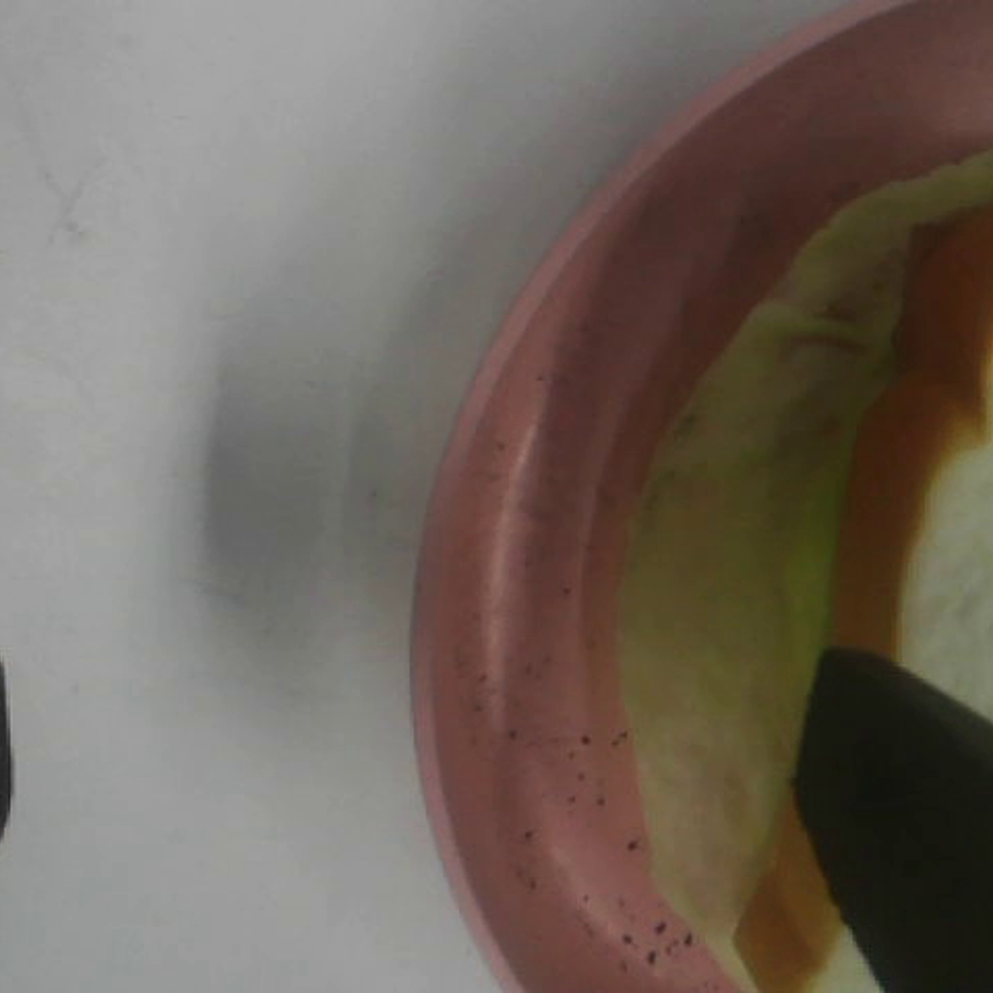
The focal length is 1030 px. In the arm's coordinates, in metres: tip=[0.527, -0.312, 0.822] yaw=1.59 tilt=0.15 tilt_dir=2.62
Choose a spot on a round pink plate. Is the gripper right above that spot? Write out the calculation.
Round pink plate: pixel (894, 87)
Going straight down, the gripper lands at: (370, 537)
Gap right in the picture ≈ 0.082 m
Gap up in the picture ≈ 0.077 m
Picture right, in the arm's axes = (cos(yaw), sin(yaw)) = (cos(1.59), sin(1.59)) = (-0.019, 1.000)
Picture up, in the arm's axes = (-sin(yaw), cos(yaw)) = (-1.000, -0.019)
Move = gap right × picture right + gap up × picture up = 0.082 × (-0.019, 1.000) + 0.077 × (-1.000, -0.019) = (-0.079, 0.081) m
Goal = tip + move = (0.527, -0.312) + (-0.079, 0.081) = (0.448, -0.231) m
Distance to move = √((-0.079)² + 0.081²) = 0.113 m
Lined up (within 0.02 m)? 0.113 ≥ 0.02, so no
